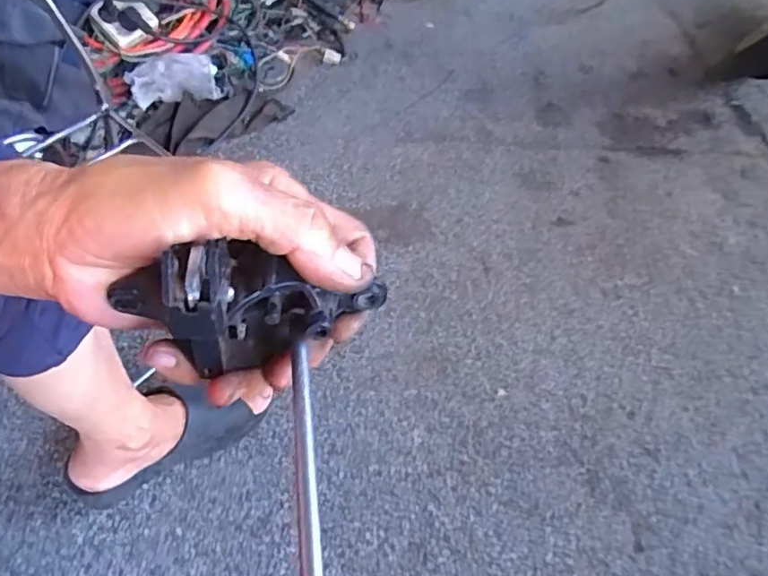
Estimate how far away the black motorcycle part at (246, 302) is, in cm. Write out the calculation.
Endpoints: (110, 302), (385, 288)
Real span ~ 9.4 cm
Apparent span = sqrt((385 - 110)**2 + (302 - 288)**2) = 275 px
Focal length ~ 610 px
Distance from the camera = focal length * real span / apparent span = 610 * 9.4 / 275 = 20.9 cm
